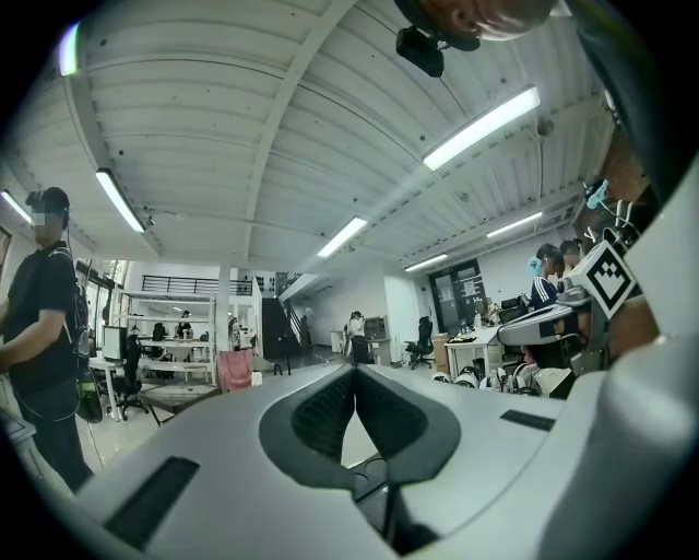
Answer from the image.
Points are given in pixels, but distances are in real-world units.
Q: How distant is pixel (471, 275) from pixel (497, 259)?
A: Roughly 3.1 feet
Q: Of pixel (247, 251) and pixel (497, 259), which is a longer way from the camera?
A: Pixel (497, 259)
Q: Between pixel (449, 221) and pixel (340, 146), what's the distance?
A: Roughly 8.4 feet
